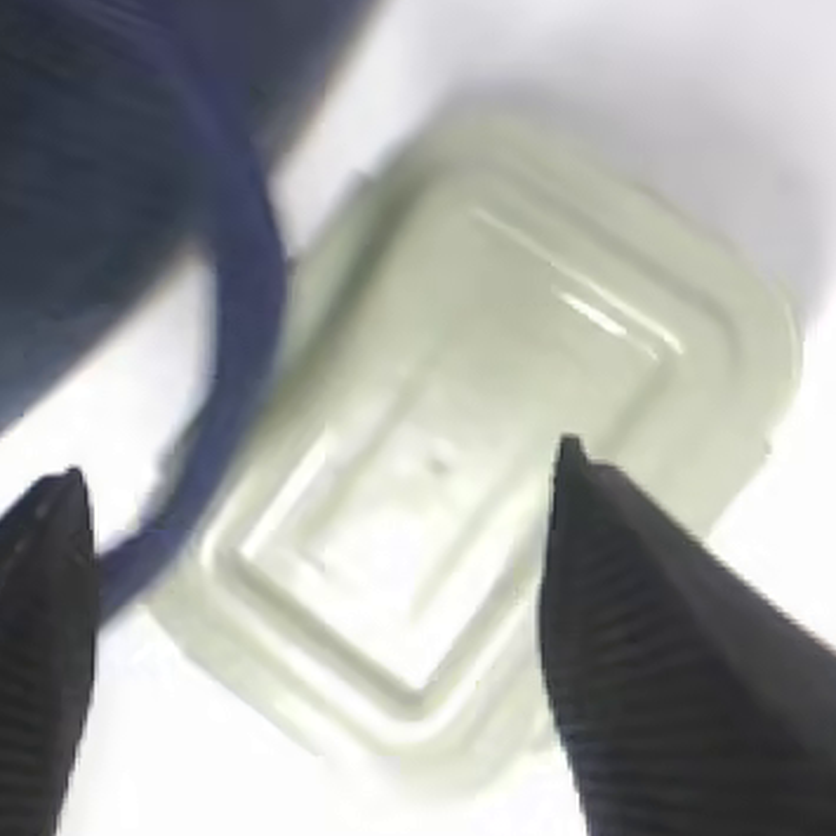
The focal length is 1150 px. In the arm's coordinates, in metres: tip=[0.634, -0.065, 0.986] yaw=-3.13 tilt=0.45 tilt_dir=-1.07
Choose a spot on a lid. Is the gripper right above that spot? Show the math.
Lid: at (491, 462)
Spot straight below the gripper: (444, 397)
Error right in the picture ≈ 0.010 m
Error up in the picture ≈ -0.014 m
Picture right, in the arm's axes = (cos(yaw), sin(yaw)) = (cos(-3.13), sin(-3.13)) = (-1.000, -0.012)
Picture up, in the arm's axes = (-sin(yaw), cos(yaw)) = (0.012, -1.000)
Move = error right · picture right + error up · picture up = 0.010 · (-1.000, -0.012) + (-0.014) · (0.012, -1.000) = (-0.010, 0.014) m
Target = tip + move = (0.634, -0.065) + (-0.010, 0.014) = (0.624, -0.051) m
Distance to move = √((-0.010)² + 0.014²) = 0.017 m
Lined up (within 0.02 m)? 0.017 < 0.02, so yes
